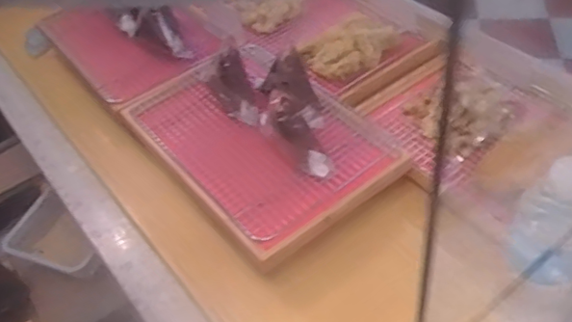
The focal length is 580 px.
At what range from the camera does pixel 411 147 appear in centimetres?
74.9

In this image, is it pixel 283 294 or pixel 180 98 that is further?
pixel 180 98

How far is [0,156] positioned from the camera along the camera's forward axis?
44.86 inches

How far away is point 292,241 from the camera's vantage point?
2.003 ft

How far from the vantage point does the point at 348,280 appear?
62.7cm

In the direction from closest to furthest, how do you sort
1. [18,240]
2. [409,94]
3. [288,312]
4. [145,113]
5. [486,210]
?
[288,312], [486,210], [145,113], [409,94], [18,240]

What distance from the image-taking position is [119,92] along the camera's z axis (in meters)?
0.825

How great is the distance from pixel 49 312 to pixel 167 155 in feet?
1.614

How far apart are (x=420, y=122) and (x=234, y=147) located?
0.262m

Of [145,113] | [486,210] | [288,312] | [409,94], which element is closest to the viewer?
[288,312]

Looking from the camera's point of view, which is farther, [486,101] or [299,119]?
[486,101]

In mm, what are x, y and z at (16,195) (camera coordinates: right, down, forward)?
(-525, 67, 1121)

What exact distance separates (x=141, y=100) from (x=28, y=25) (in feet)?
0.942

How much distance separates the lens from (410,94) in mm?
852

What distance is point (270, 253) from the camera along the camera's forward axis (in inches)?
23.91

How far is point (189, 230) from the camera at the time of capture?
0.710 metres

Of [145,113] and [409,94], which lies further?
[409,94]

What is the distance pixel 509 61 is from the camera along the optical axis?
2.341 ft

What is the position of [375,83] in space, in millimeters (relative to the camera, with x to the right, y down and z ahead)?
(130, -114, 842)

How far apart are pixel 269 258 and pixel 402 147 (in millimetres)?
248

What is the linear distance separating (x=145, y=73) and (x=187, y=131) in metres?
0.132

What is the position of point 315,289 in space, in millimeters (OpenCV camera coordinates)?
(32, 142, 635)

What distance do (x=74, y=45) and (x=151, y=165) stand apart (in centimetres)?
33.1
